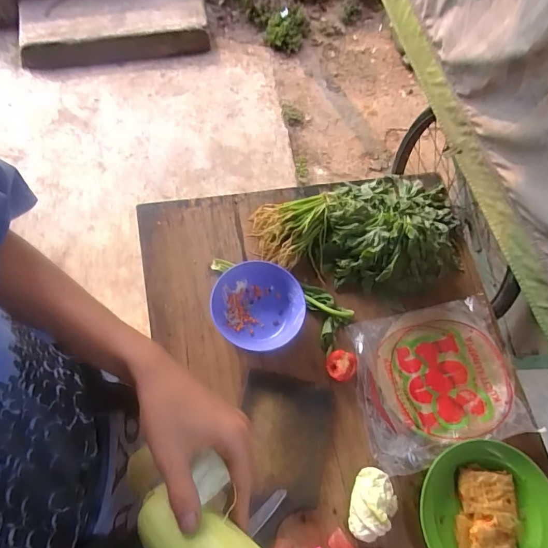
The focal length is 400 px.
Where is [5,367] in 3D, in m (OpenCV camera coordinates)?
(-0.158, 0.055, 0.226)

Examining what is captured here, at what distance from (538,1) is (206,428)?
1063 mm

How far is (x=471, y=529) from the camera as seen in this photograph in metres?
0.585

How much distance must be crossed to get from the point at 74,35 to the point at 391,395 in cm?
239.6

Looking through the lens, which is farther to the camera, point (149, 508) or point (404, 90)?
point (404, 90)

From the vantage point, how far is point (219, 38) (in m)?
2.127

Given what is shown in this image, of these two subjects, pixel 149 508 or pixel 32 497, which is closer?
pixel 32 497

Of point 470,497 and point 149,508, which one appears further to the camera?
point 470,497

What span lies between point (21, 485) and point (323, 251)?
1.901 ft

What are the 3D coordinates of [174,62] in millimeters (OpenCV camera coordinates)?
(-500, -1034, 2081)

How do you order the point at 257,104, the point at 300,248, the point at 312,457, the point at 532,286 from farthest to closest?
the point at 257,104 → the point at 532,286 → the point at 300,248 → the point at 312,457

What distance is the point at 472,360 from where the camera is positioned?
27.66 inches

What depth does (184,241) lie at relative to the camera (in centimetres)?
70.2

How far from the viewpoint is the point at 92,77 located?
1.965 m

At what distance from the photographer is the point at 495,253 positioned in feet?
4.438

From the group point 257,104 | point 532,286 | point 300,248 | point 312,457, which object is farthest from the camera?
point 257,104

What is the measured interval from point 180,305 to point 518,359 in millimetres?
1133

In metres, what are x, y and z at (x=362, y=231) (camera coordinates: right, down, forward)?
(0.149, -0.069, 0.704)

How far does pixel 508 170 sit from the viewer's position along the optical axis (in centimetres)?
106.2

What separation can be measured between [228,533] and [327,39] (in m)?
2.528

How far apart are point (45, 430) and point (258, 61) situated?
225.0 centimetres

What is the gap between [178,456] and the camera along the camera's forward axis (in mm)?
283

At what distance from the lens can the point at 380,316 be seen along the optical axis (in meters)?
0.707
